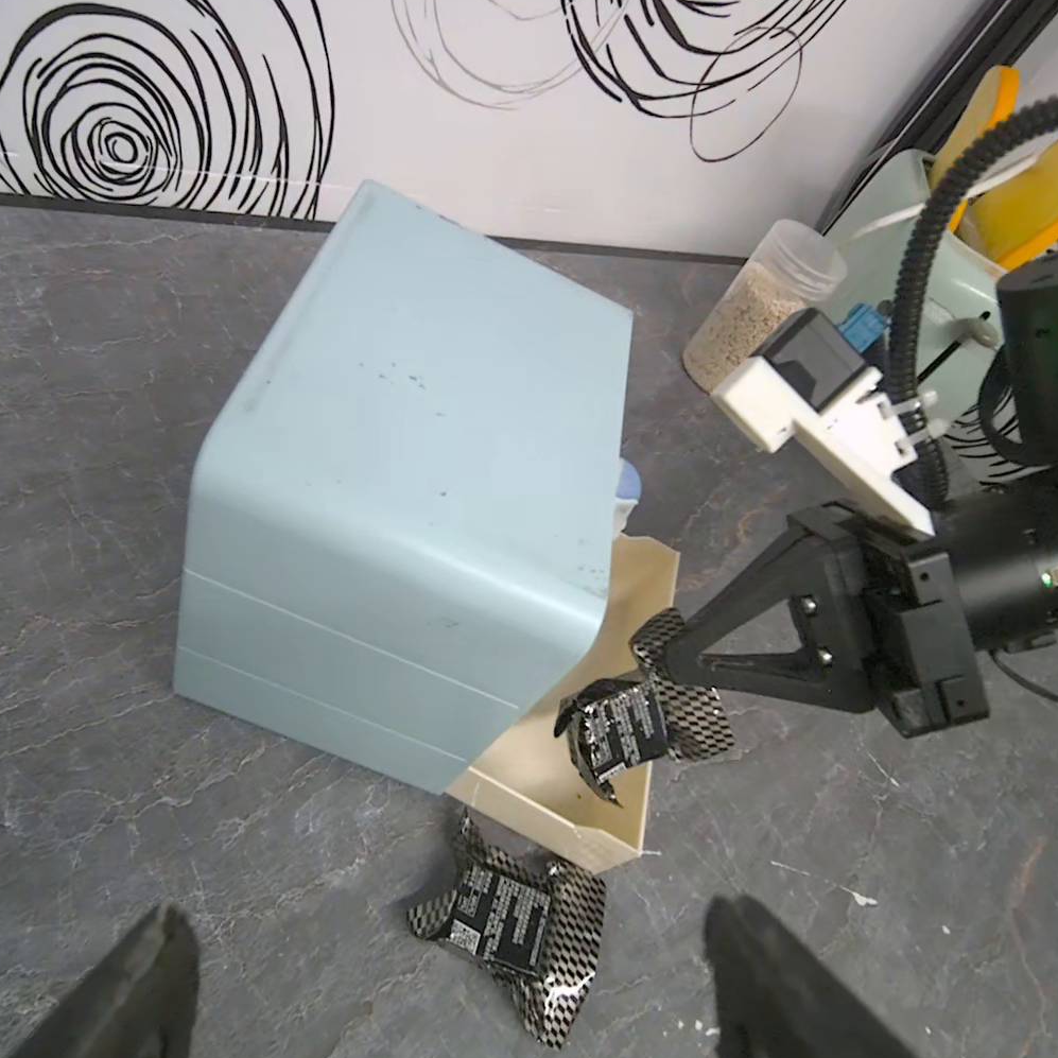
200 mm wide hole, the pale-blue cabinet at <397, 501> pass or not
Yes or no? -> yes
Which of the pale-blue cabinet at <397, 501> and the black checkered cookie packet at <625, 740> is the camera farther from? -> The black checkered cookie packet, it's more distant.
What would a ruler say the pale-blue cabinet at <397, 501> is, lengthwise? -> It's 218 mm long.
